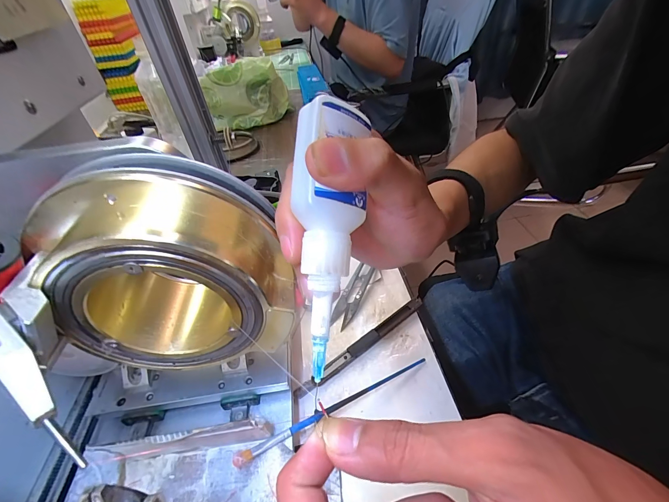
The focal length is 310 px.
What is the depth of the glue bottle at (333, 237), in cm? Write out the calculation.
Edges: (331, 95), (316, 383)
Physical size ≈ 12.1 cm
Size in pixels = √((331 - 316)² + (383 - 95)²) = 288 px
Distance from the camera = focal length · physical size / size in pixels = 310 · 12.1 / 288 = 13.0 cm
